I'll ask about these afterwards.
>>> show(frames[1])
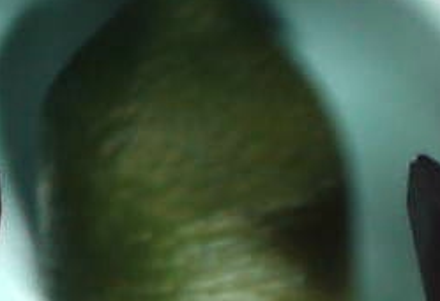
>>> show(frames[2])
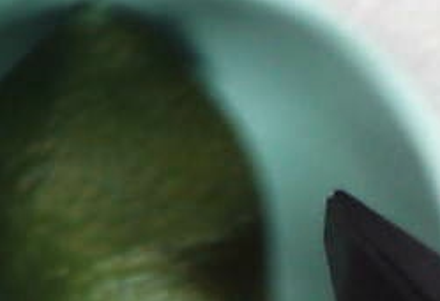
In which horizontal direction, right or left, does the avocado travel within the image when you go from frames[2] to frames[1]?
right
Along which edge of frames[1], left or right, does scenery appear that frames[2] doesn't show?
left
